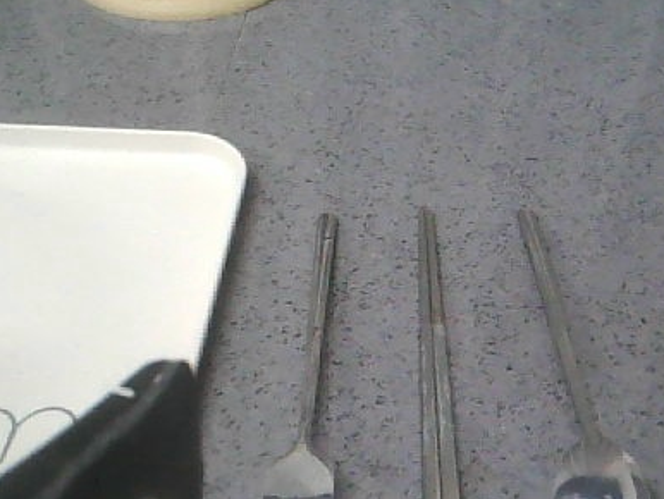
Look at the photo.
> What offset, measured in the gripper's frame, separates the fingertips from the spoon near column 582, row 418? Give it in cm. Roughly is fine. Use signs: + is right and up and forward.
[5, -13, 18]
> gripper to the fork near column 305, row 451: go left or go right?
left
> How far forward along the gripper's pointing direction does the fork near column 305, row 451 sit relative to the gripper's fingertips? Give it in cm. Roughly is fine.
15
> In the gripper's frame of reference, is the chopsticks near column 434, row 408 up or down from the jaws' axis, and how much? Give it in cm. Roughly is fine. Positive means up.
-13
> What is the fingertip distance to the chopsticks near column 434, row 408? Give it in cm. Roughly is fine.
22
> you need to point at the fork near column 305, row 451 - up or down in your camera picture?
down
